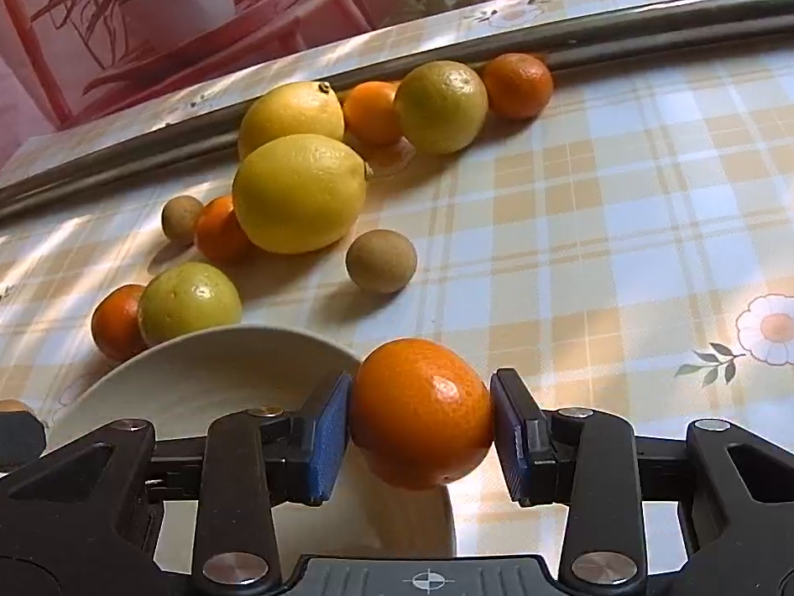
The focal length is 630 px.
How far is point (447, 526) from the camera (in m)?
0.153
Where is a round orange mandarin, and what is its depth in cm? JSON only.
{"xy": [423, 411], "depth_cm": 12.2}
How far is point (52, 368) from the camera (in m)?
0.304
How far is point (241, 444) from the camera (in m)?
0.084
